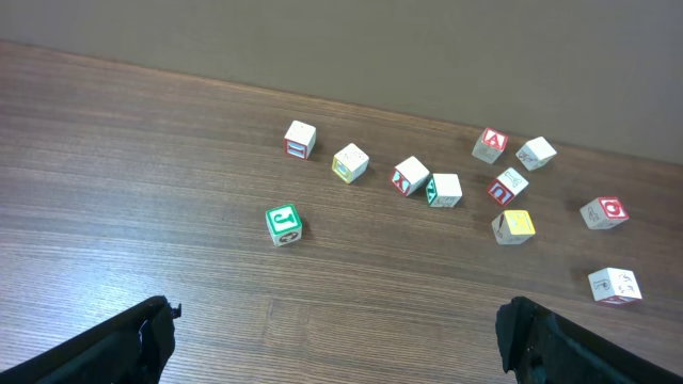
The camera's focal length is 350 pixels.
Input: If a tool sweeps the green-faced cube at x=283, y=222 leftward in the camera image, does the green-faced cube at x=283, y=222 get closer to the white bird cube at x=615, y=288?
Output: No.
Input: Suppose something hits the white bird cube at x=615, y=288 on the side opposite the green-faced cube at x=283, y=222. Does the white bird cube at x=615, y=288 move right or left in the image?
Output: Left.
